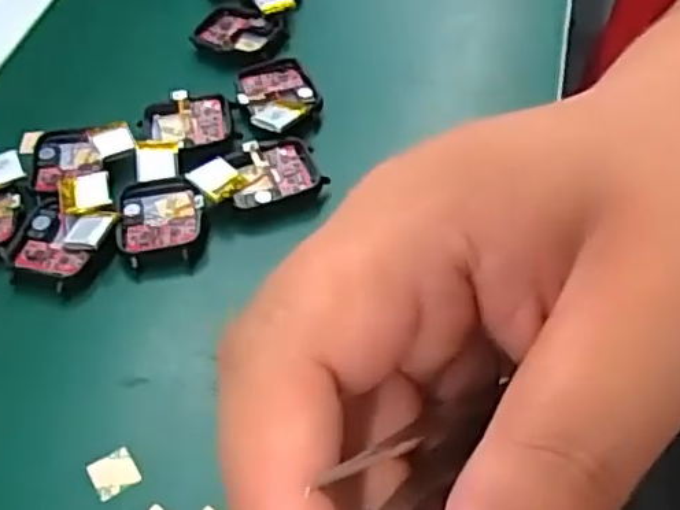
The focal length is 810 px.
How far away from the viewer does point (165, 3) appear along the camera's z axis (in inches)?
18.45

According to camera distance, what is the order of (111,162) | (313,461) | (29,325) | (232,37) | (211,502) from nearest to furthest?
(313,461), (211,502), (29,325), (111,162), (232,37)

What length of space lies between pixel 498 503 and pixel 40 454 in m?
0.213

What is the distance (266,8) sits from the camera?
1.437 ft

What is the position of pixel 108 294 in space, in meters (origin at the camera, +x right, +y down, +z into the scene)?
(-0.097, 0.016, 0.335)

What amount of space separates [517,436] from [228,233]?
236 mm

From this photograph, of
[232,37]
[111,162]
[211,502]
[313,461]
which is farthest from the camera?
[232,37]

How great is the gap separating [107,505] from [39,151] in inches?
7.32

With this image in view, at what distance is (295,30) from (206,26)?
0.050 m

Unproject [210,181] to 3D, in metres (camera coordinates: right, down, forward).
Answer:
(-0.057, -0.032, 0.354)

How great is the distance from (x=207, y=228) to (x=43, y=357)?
8.6 centimetres

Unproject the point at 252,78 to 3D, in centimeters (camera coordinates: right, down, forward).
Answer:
(-4.4, -8.9, 40.5)

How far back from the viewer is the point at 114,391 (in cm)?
30.5

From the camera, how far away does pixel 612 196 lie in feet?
0.462

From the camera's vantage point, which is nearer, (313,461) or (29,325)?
(313,461)

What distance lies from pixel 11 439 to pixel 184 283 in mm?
91

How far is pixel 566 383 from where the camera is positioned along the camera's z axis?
133 millimetres

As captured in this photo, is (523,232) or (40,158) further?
(40,158)

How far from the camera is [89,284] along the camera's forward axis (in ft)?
1.105

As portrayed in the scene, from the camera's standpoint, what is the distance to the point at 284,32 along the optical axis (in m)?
0.436

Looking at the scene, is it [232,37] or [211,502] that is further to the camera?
[232,37]

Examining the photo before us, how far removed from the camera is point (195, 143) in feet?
1.259

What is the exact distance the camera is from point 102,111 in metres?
0.430
